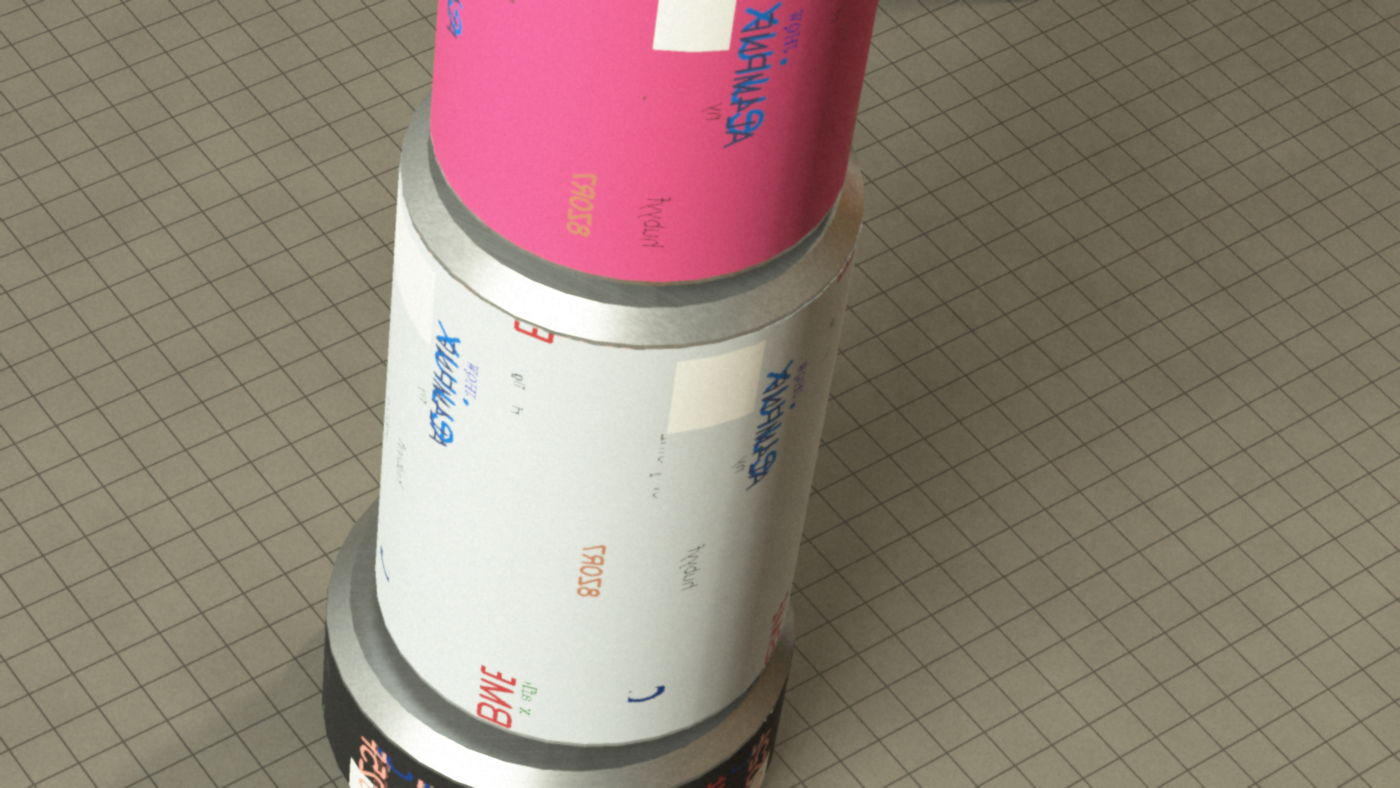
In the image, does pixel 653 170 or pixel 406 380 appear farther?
pixel 406 380

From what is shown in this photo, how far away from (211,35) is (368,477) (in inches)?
5.19

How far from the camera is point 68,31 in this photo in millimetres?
785

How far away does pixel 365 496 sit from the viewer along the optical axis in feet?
2.313

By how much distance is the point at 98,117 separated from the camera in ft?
2.521

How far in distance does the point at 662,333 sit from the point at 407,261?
0.154 ft

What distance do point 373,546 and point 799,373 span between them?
4.52 inches

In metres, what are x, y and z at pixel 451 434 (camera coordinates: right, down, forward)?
(-0.040, 0.007, 0.577)

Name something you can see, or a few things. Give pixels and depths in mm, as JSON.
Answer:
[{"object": "can", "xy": [595, 469], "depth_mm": 567}]

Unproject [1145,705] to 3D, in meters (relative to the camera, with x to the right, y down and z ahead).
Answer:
(0.086, 0.060, 0.690)

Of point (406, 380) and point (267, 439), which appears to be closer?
point (406, 380)

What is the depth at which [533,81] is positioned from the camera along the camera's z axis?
52.0 cm

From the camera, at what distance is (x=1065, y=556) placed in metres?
0.714

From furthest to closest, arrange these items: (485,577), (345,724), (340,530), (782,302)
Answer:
(340,530), (345,724), (485,577), (782,302)

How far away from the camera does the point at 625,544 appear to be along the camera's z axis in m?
0.581

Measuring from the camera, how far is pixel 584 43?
0.510 m

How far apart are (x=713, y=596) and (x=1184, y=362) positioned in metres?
0.187

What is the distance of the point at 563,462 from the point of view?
56.7cm
